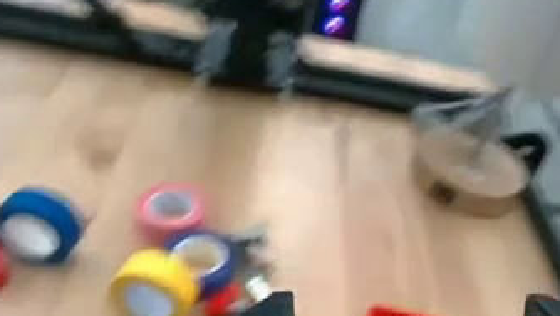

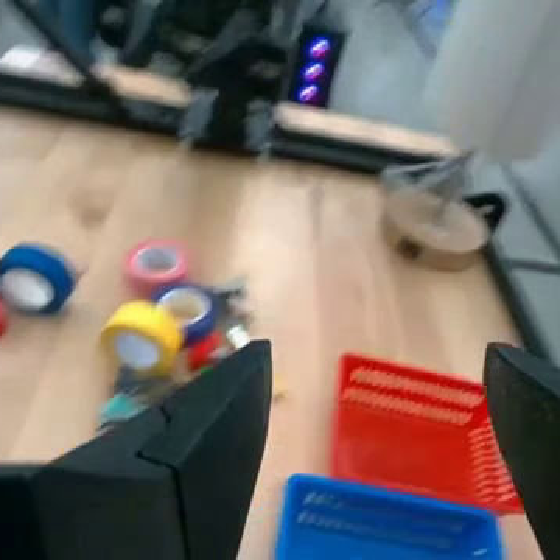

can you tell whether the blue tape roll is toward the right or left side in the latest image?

left

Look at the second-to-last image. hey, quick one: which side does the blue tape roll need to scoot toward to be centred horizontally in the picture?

right

